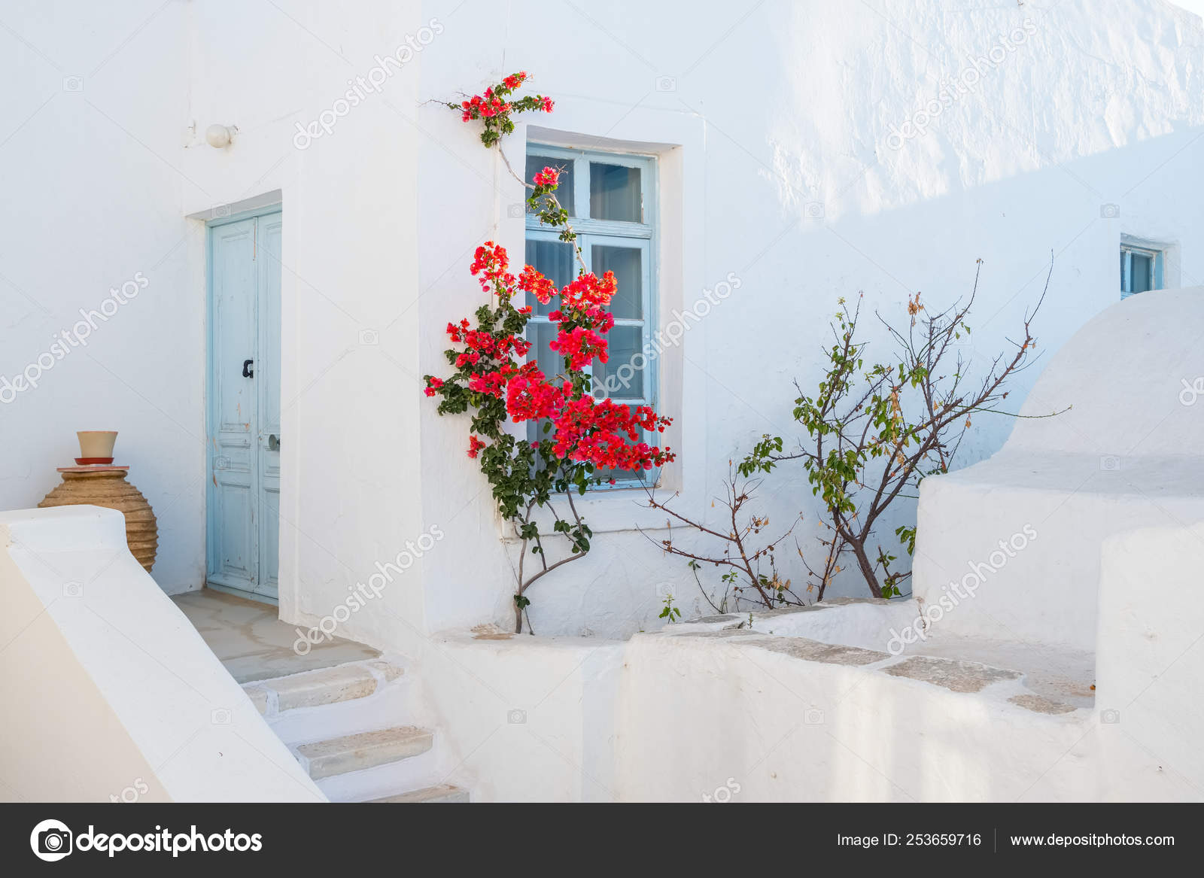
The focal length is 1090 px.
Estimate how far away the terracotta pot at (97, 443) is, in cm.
527.7
